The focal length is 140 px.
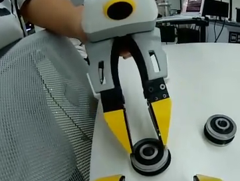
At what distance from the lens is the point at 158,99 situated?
0.135 metres

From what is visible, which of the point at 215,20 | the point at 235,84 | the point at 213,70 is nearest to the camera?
the point at 235,84

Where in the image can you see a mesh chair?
(15, 133)

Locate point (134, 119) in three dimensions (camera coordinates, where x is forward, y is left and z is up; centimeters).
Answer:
(21.2, -2.2, -4.5)

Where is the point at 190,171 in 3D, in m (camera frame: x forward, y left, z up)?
(0.117, -0.072, -0.085)

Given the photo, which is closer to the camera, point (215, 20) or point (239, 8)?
point (215, 20)

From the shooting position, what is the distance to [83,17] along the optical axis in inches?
4.70

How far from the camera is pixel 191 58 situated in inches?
15.09

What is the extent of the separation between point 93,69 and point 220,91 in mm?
229

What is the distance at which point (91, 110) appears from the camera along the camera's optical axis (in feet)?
0.876

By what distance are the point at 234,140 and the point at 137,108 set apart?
160 millimetres

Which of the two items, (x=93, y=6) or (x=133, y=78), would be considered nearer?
(x=93, y=6)

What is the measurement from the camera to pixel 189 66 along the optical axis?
13.20 inches

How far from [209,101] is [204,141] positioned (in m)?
0.088

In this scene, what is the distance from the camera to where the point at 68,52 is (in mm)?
295

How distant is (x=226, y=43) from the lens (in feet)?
1.645

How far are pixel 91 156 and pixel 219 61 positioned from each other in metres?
0.415

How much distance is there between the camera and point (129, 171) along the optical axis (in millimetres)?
140
